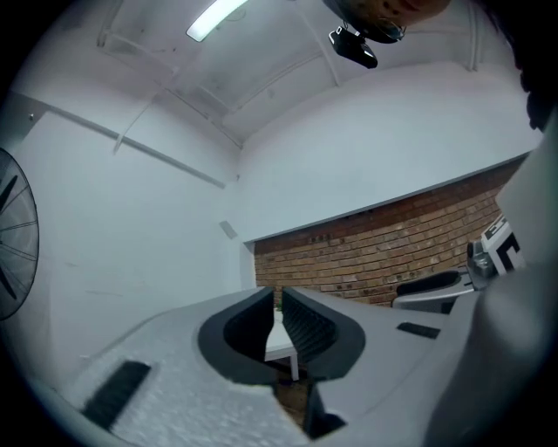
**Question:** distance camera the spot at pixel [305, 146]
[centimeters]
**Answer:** About 124.9 centimeters.

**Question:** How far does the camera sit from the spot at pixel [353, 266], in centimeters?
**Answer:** About 88.5 centimeters.

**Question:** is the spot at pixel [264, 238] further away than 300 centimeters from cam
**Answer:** No.

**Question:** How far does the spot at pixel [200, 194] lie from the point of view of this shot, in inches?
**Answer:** About 51.6 inches.

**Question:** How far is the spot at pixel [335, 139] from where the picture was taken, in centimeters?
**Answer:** About 106.6 centimeters.

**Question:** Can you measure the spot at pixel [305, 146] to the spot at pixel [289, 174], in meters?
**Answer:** About 0.358 meters.

